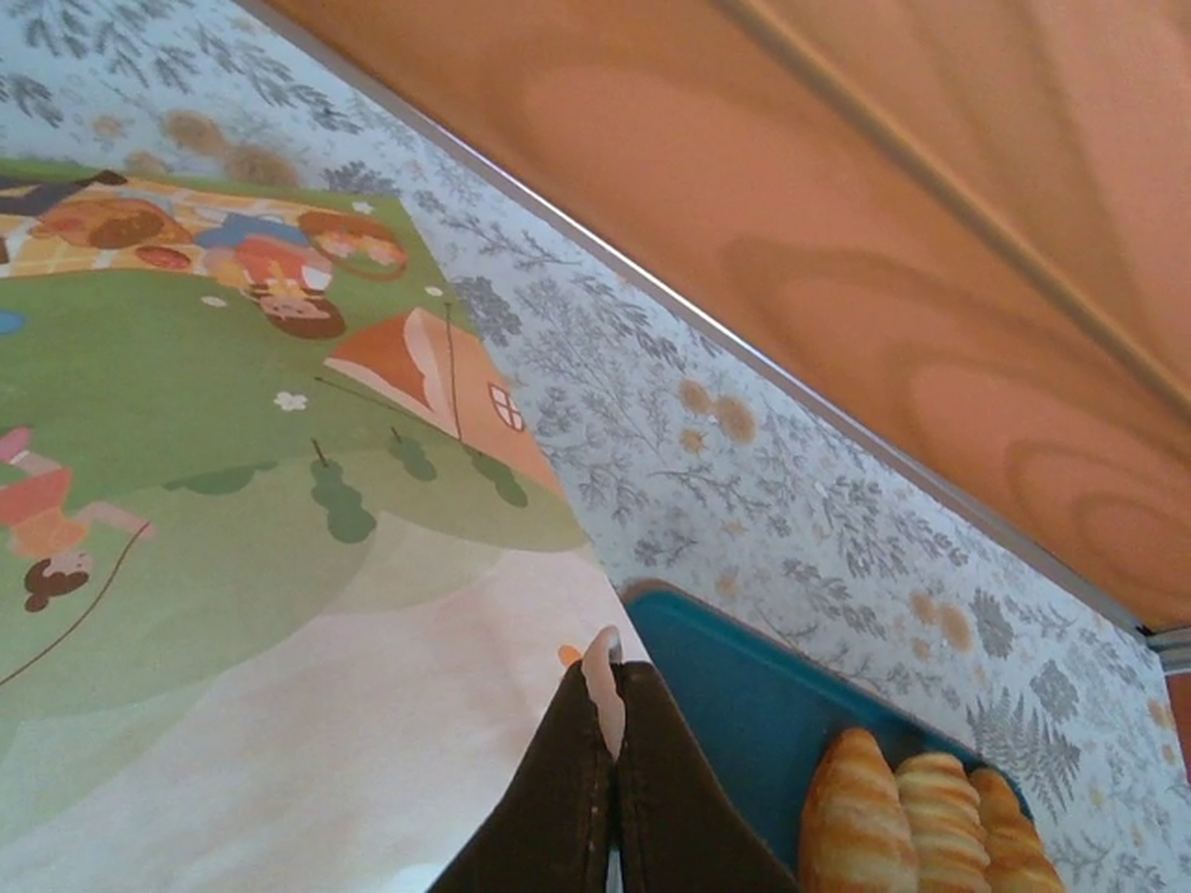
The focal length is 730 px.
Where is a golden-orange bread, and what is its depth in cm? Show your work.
Position in the image: (853, 847)
Opposite edges: (802, 810), (901, 810)
Size in pixels = 901 - 802 = 99 px
Physical size ≈ 5.6 cm
Depth = focal length * physical size / size in pixels = 730 * 5.6 / 99 = 41.3 cm
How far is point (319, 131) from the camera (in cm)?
45.2
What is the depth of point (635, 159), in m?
0.526
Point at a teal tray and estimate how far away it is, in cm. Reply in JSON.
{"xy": [763, 711], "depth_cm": 45.1}
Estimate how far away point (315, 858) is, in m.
0.206
